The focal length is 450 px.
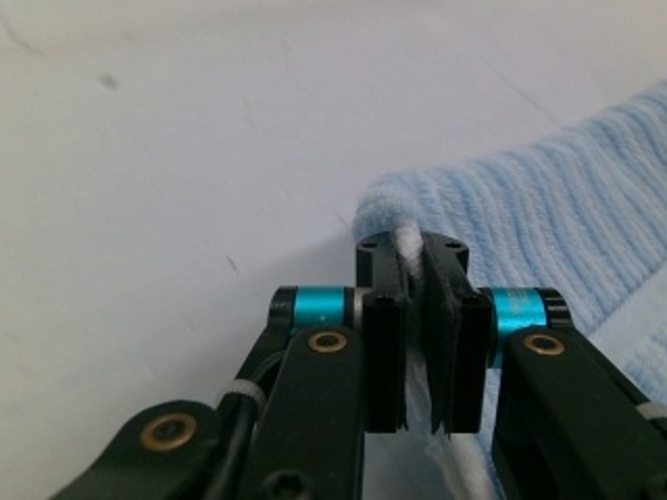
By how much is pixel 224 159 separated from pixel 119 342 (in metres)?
0.079

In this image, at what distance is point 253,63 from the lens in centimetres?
21.6

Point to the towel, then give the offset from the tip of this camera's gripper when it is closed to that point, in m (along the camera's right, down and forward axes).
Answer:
[588,228], offset (0.091, -0.017, 0.071)

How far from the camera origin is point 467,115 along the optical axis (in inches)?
8.76

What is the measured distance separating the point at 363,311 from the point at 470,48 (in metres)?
0.240

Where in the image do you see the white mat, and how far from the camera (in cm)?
[130, 146], 17.0 cm

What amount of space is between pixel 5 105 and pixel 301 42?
132 millimetres

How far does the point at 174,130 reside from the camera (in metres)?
0.179

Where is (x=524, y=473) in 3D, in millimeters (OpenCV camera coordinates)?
(29, 34, 67)

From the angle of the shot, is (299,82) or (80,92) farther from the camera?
(299,82)

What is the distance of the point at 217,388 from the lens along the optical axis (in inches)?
4.87

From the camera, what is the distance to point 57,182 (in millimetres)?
155

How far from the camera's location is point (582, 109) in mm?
249

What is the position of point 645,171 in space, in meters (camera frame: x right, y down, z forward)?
(0.154, -0.039, 0.212)

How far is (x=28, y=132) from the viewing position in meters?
0.166

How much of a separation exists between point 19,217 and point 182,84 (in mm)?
87

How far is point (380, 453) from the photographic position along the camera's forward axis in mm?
111

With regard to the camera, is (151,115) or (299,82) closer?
(151,115)

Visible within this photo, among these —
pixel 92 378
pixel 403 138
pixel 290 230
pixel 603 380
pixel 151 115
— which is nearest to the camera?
pixel 603 380
